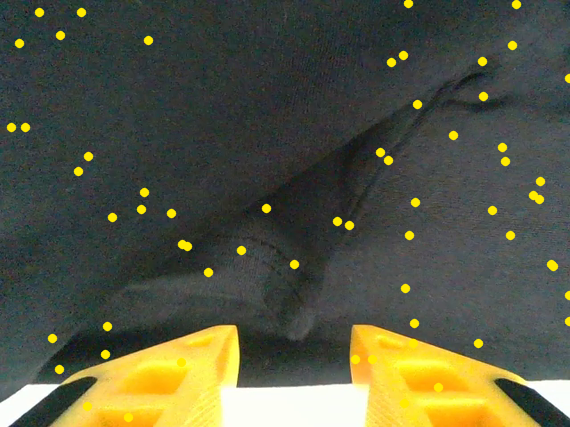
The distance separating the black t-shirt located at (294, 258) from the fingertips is 3.1 centimeters.
